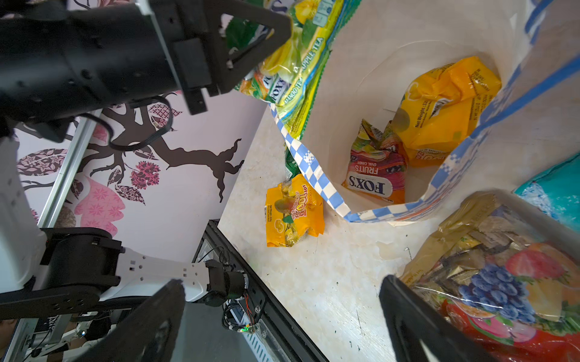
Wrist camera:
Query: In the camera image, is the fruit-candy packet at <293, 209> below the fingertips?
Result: No
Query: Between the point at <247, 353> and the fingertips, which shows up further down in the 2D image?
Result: The point at <247, 353>
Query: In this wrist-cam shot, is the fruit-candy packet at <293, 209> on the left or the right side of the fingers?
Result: Right
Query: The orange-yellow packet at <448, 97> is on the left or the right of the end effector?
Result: Right
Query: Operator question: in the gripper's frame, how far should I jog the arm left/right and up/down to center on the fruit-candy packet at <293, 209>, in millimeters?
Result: 20 mm to the right and 179 mm down
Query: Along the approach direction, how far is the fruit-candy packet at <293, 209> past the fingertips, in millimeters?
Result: About 310 mm
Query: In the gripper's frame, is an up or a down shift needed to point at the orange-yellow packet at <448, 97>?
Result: Up
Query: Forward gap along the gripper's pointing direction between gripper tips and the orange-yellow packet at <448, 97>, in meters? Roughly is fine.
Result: About 0.24 m
